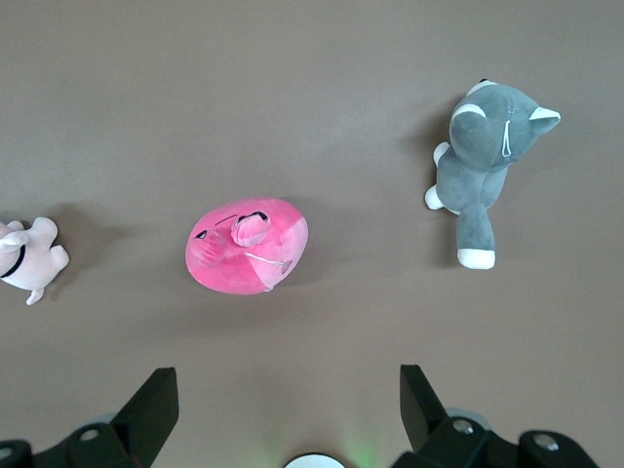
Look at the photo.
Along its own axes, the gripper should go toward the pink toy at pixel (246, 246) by 73 mm left and 9 mm up.
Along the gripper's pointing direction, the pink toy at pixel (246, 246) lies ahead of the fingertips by 320 mm.
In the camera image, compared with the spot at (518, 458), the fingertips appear higher.
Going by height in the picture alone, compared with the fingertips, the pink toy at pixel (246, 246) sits higher.
